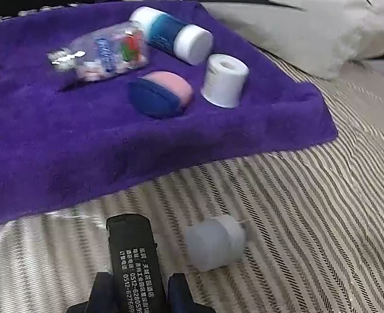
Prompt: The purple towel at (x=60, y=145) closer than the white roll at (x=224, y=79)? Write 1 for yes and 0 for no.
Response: 1

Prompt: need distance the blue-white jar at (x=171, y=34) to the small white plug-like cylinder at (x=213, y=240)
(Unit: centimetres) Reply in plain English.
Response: Measured point to point, the blue-white jar at (x=171, y=34) and the small white plug-like cylinder at (x=213, y=240) are 18.8 centimetres apart.

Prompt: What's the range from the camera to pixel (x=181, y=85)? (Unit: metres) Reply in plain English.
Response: From where the picture was taken, pixel (x=181, y=85) is about 0.198 metres away.

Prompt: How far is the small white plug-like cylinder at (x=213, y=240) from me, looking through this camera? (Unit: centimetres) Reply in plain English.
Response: The camera is separated from the small white plug-like cylinder at (x=213, y=240) by 12.4 centimetres.

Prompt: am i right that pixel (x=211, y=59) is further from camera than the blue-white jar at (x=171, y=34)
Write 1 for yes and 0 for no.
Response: 0

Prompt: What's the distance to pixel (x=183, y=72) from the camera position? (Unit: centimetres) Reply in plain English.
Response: Pixel (x=183, y=72) has a depth from the camera of 24.2 centimetres.

